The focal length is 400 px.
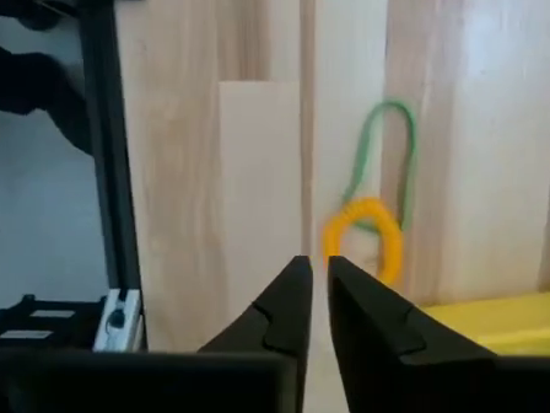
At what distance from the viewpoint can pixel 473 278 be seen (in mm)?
225

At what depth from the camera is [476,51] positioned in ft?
0.650

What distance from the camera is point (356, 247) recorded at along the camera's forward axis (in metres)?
0.228

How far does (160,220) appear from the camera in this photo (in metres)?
0.238

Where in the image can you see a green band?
(387, 146)

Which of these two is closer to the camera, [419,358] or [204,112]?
[419,358]

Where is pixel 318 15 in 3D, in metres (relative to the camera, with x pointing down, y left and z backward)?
(-0.098, -0.022, -0.203)

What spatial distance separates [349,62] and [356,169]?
0.056 m

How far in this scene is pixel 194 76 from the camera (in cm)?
21.6

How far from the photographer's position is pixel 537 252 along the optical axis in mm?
218

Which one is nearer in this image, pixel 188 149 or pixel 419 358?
pixel 419 358

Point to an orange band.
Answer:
[365,231]

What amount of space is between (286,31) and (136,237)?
146mm

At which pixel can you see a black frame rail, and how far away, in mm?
(109, 165), 231 mm

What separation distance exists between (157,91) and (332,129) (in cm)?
9.8

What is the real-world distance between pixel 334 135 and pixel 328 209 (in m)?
0.041

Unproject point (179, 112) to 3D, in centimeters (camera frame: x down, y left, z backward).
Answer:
(-5.2, 5.3, -22.2)

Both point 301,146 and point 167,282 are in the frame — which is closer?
point 301,146

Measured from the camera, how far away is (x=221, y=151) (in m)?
0.224

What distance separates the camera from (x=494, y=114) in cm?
20.4
